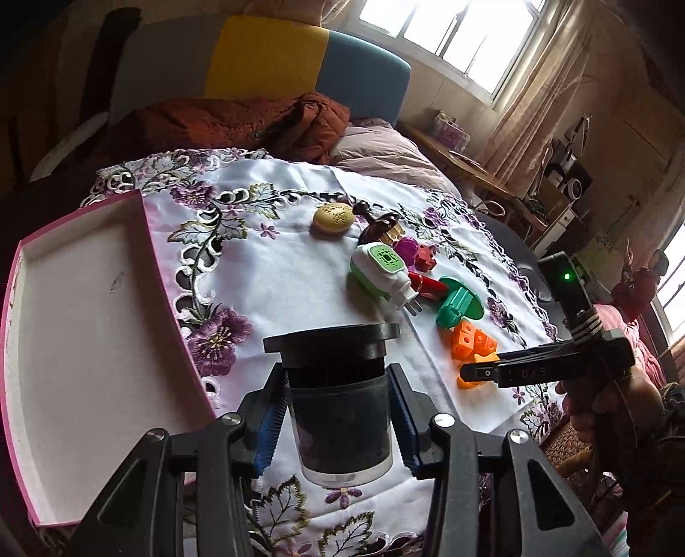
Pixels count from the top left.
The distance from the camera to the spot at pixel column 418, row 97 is 1.071 metres.
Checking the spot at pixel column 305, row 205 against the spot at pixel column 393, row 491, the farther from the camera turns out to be the spot at pixel column 305, row 205.
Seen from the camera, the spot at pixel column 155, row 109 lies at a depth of 0.474 metres.
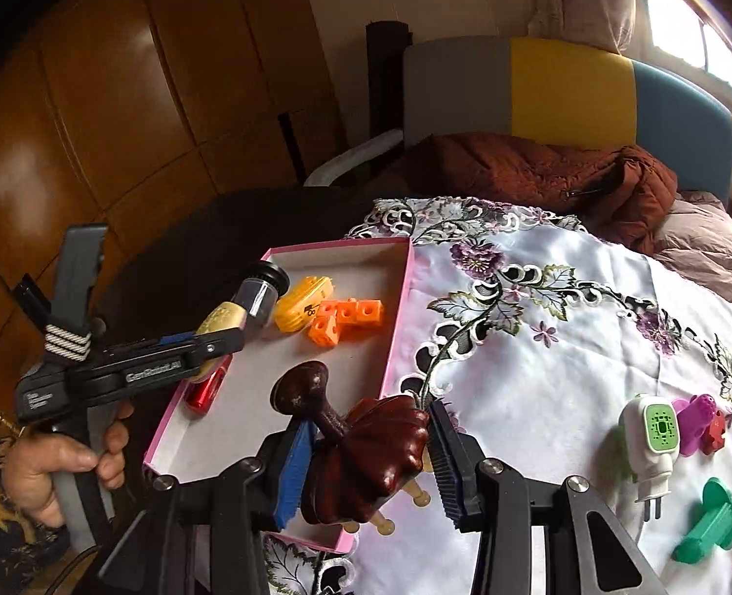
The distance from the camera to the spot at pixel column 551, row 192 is 0.493 metres.
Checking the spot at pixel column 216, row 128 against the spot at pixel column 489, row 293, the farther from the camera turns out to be the spot at pixel column 216, row 128.
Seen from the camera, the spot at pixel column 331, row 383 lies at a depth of 0.242 metres.
